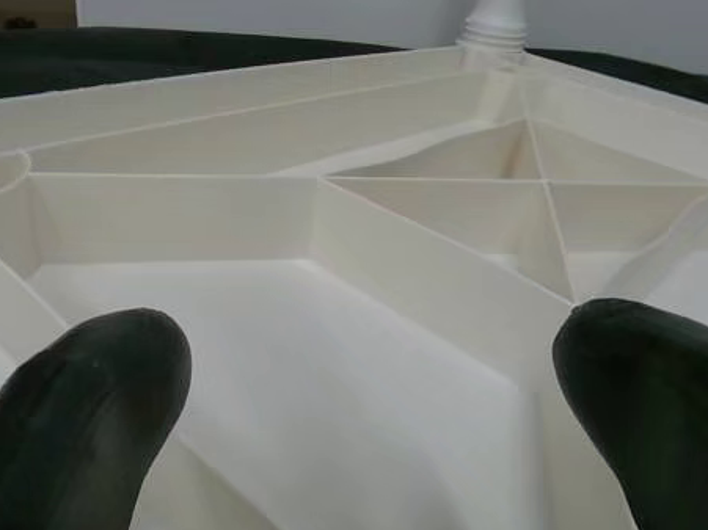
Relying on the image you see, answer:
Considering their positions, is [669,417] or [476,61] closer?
[669,417]

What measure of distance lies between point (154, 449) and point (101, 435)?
21 millimetres

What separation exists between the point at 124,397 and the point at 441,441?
111mm

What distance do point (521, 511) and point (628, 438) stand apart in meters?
0.071

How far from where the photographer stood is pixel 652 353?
3.21 inches

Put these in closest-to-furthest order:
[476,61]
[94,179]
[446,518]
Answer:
1. [446,518]
2. [94,179]
3. [476,61]

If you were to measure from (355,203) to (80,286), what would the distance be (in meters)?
0.096

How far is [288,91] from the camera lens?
32.4 cm

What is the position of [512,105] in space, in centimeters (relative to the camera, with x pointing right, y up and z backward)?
(10.4, 10.4, -42.9)

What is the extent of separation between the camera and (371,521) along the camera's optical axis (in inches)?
5.53

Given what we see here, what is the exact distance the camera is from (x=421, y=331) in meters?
0.215

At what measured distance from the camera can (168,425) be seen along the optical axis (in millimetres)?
94

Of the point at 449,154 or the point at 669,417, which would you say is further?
the point at 449,154

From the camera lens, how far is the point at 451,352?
0.208 meters

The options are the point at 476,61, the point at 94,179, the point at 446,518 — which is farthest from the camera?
the point at 476,61

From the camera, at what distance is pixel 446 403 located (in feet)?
0.605

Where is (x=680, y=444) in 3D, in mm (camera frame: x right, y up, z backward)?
(38, -21, -75)

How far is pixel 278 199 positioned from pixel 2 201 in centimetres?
8.9

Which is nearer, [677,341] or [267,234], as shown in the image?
[677,341]

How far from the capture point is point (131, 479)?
7.8cm

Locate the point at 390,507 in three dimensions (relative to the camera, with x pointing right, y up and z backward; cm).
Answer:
(0.8, -5.6, -14.5)

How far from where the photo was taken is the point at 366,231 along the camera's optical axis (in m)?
0.226

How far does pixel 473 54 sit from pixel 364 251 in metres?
0.305
